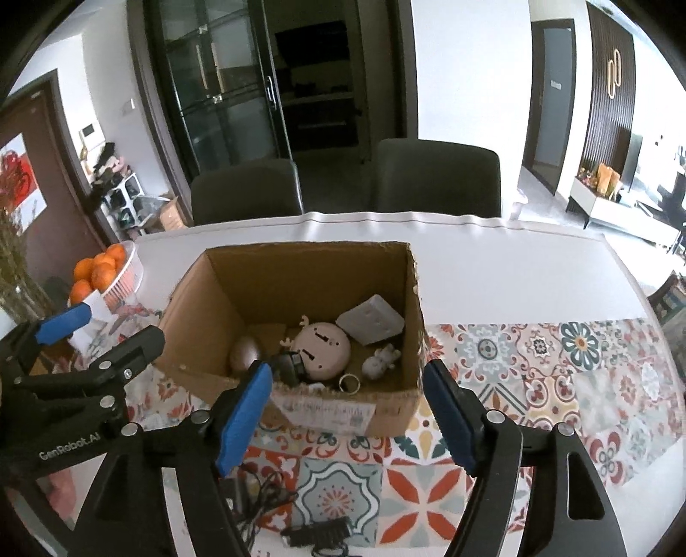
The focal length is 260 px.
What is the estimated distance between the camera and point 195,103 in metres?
1.078

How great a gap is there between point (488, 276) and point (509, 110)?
1.167m

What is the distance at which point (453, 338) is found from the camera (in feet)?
1.119

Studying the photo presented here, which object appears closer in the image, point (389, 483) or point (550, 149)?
point (389, 483)

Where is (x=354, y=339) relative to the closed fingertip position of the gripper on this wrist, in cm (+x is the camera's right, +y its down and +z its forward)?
(0.9, 2.1, 20.6)

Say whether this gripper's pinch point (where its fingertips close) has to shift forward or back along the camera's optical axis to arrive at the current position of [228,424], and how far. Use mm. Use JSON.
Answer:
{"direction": "back", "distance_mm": 54}

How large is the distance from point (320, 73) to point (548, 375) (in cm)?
325.4

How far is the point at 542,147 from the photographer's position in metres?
2.336

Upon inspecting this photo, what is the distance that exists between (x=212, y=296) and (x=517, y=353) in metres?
0.411

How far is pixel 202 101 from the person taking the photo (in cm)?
107.8

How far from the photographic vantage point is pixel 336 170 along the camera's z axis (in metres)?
2.466

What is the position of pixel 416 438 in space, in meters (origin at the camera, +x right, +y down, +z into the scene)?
(0.079, 0.161, 0.258)

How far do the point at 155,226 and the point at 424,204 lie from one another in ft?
5.634

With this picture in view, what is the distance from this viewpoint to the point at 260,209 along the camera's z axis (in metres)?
0.637

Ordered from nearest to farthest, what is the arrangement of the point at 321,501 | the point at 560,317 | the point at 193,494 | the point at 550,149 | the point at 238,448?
the point at 193,494 → the point at 238,448 → the point at 321,501 → the point at 560,317 → the point at 550,149

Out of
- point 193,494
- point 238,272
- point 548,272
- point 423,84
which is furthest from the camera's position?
point 423,84

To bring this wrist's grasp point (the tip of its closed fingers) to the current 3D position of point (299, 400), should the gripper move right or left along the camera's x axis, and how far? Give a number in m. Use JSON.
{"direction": "left", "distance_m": 0.034}

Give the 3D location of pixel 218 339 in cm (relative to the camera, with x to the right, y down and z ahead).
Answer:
(-16.4, 5.7, 30.7)

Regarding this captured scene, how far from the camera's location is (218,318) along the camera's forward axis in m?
0.308

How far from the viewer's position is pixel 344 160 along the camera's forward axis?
8.706 ft

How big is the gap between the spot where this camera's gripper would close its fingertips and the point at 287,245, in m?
0.169

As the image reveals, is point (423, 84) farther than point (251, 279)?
Yes

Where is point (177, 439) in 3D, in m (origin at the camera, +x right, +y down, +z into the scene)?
(-0.057, 0.049, 0.065)

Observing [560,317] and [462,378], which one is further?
[560,317]

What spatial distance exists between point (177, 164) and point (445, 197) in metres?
1.678

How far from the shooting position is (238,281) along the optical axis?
0.304 metres

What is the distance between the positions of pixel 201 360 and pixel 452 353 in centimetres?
31.5
